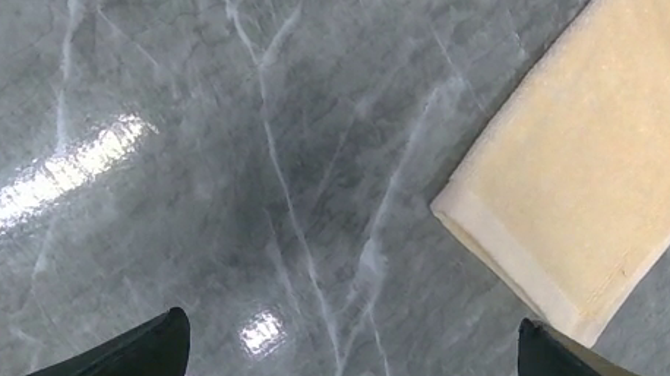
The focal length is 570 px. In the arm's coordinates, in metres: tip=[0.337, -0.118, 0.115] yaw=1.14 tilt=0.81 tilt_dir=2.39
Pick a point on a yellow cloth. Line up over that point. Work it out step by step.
Yellow cloth: at (650, 97)
Going straight down, the gripper lands at: (286, 272)
Offset right in the image ~ 0.182 m
Offset up in the image ~ 0.084 m
Image right, in the arm's axes = (cos(yaw), sin(yaw)) = (cos(1.14), sin(1.14)) = (0.418, 0.909)
Image up, in the arm's axes = (-sin(yaw), cos(yaw)) = (-0.909, 0.418)
Move = offset right * image right + offset up * image up = 0.182 * (0.418, 0.909) + 0.084 * (-0.909, 0.418) = (0.000, 0.201) m
New position = tip + move = (0.337, -0.118) + (0.000, 0.201) = (0.337, 0.083) m
Length of the move = sqrt(0.000**2 + 0.201**2) = 0.201 m
Lined up before the move (within 0.02 m)? 0.201 >= 0.02, so no
